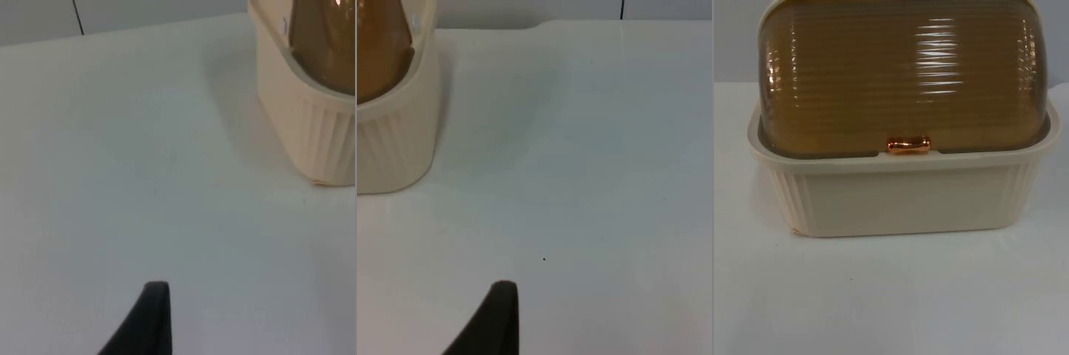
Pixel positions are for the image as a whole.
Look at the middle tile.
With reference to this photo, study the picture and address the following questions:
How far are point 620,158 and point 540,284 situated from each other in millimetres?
189

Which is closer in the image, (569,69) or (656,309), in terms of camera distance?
(656,309)

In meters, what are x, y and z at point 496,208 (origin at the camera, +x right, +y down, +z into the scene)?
(-0.041, 0.033, 0.486)

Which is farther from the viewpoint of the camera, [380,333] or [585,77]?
[585,77]

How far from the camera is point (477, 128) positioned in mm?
574

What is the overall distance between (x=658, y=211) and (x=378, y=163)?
298 mm

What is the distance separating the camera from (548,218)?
475 mm

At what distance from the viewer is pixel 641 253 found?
442 millimetres

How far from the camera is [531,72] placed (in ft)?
2.137

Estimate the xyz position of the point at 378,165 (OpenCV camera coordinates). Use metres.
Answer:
(-0.163, -0.013, 0.475)

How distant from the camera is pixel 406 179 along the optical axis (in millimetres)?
503

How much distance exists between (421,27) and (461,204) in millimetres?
189

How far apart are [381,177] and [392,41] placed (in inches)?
5.74

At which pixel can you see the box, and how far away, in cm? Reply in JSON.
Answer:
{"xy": [368, 147], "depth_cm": 45.2}

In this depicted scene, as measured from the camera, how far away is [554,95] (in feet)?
2.013

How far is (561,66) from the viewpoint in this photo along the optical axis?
659 millimetres

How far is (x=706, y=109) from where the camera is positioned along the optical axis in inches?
22.94

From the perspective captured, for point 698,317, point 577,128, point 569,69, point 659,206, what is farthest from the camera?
point 569,69
